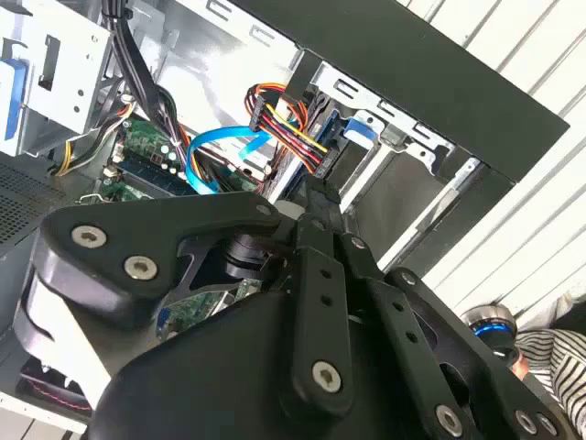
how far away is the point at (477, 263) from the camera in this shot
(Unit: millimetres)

around 378 millimetres

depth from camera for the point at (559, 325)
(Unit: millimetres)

around 414 millimetres

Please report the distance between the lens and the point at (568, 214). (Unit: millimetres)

around 342 millimetres

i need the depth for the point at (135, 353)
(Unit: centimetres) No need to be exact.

around 7 centimetres

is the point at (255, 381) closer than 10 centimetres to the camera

yes

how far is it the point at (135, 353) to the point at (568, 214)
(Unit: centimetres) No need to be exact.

around 40 centimetres

